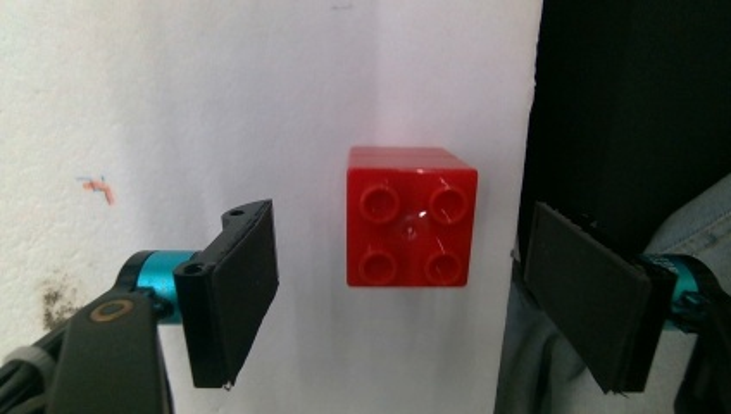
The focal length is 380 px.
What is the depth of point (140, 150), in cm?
12.5
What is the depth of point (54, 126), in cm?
12.4
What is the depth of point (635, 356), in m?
0.068
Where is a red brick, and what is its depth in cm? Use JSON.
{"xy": [411, 216], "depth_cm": 9.1}
